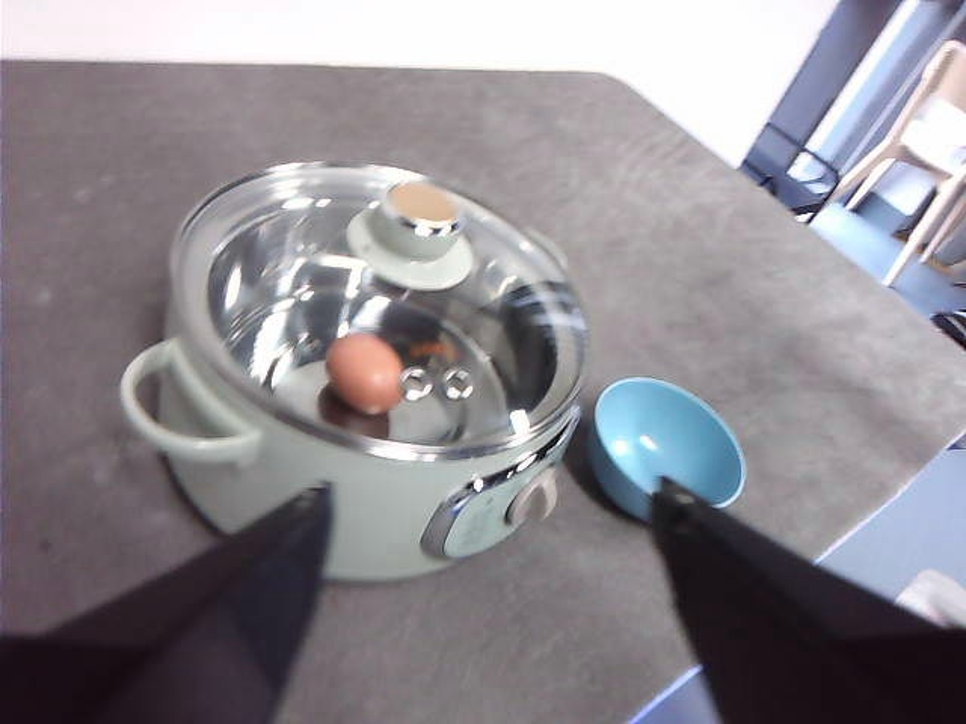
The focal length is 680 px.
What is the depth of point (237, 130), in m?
0.711
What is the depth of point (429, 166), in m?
0.781
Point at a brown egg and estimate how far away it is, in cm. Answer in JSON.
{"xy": [364, 365], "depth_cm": 41.8}
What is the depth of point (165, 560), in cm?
38.6
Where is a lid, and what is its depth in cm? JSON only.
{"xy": [299, 257], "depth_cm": 43.8}
